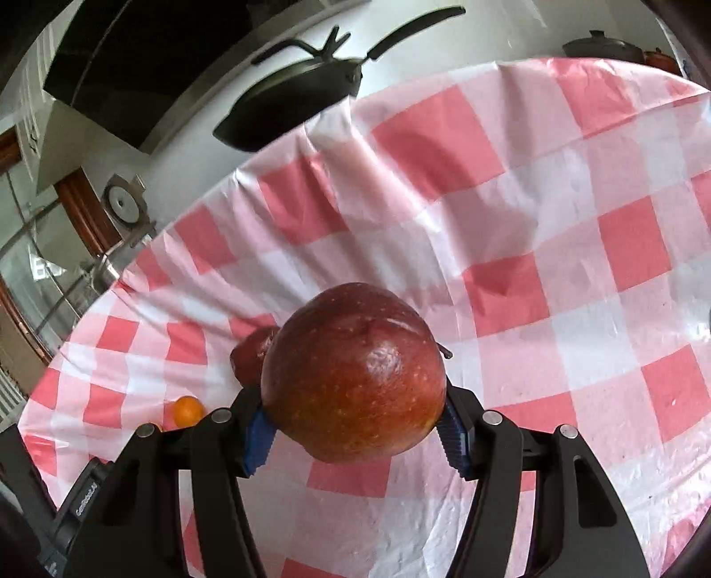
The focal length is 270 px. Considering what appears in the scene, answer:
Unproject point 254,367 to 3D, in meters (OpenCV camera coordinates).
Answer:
(-0.084, 0.059, 0.207)

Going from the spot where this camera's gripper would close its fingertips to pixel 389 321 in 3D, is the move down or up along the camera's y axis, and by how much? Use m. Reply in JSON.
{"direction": "up", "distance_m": 0.029}

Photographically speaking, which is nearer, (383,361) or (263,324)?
(383,361)

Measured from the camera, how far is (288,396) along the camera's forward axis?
7.5cm

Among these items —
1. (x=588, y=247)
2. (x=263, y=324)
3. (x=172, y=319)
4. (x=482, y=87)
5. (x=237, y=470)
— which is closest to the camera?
(x=237, y=470)

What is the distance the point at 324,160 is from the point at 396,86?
5.9 cm

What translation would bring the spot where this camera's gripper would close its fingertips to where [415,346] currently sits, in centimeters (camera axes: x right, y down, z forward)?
(1.6, -2.1, -5.1)

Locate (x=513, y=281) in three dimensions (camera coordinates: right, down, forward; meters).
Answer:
(0.108, -0.010, 0.168)

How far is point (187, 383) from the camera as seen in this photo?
26.3 cm

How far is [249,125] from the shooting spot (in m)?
0.362

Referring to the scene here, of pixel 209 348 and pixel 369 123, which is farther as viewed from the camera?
pixel 209 348

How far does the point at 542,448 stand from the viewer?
0.062 metres

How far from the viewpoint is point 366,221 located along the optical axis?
0.510ft

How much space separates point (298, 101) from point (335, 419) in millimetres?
432

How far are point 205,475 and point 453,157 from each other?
0.548ft

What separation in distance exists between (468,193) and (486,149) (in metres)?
0.028

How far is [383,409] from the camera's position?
7.2 centimetres

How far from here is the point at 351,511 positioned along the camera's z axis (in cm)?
12.4

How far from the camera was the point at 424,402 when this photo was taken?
0.077 meters

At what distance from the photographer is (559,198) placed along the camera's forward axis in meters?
0.122

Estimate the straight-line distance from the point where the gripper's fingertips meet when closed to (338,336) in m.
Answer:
0.061

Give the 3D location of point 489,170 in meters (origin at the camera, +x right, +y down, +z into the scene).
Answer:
(0.071, -0.068, 0.126)

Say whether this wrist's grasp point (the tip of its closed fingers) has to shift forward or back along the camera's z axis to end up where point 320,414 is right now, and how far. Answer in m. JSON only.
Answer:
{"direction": "back", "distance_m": 0.057}

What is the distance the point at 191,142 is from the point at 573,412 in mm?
1077

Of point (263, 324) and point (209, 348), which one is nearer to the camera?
point (263, 324)

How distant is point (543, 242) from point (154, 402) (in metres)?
0.403

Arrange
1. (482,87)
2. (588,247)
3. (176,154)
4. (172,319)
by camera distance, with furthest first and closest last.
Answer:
(176,154) > (172,319) > (588,247) > (482,87)
